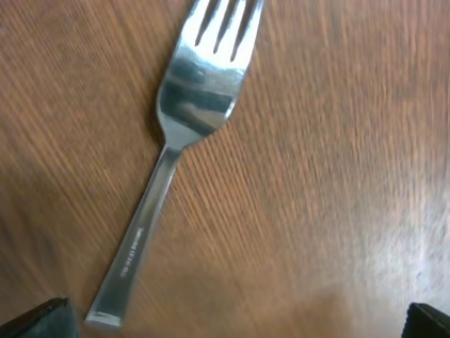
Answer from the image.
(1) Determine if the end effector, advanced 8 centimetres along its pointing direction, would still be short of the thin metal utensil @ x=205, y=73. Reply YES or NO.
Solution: NO.
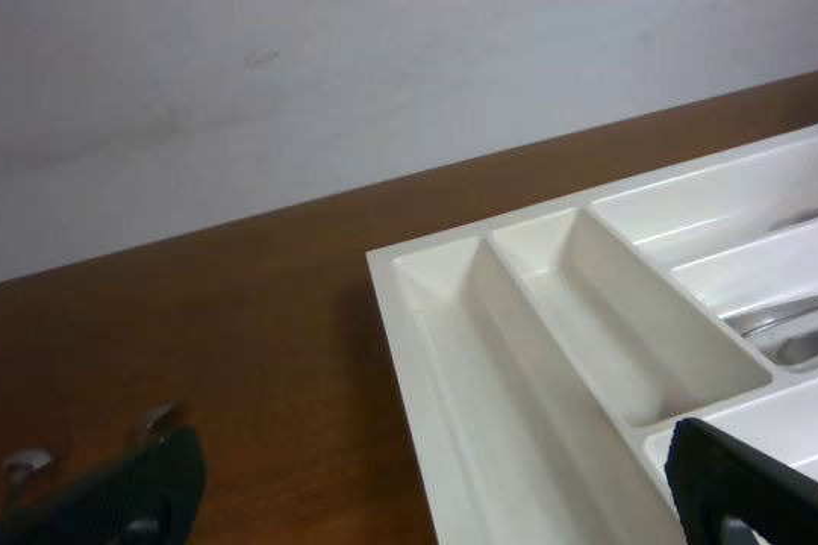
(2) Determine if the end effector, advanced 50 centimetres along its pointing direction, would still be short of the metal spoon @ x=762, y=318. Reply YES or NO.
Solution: NO.
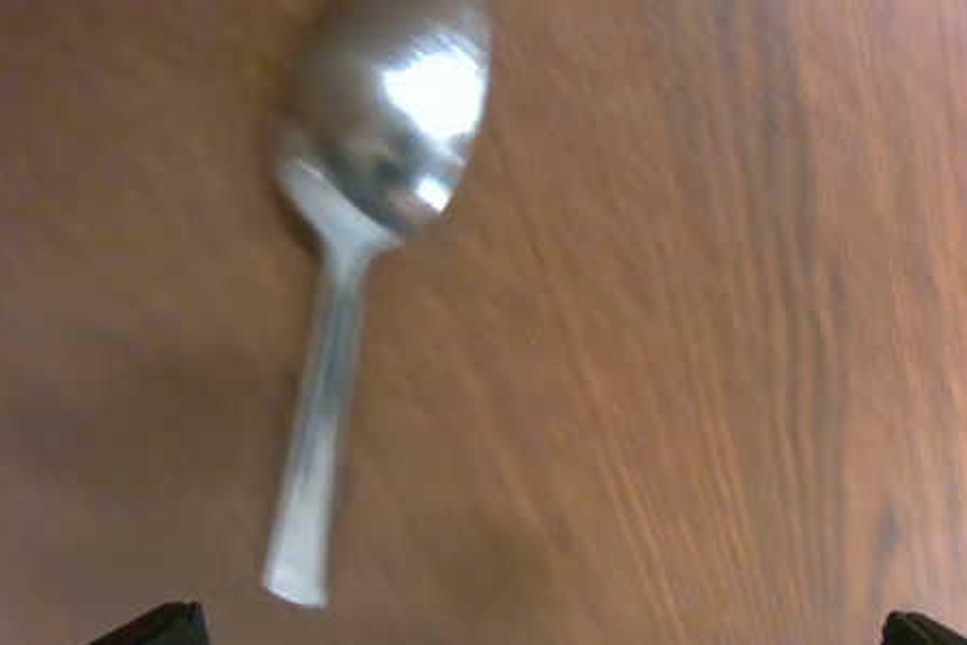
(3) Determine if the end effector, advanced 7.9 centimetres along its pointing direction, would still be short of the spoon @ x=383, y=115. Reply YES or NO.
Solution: YES.
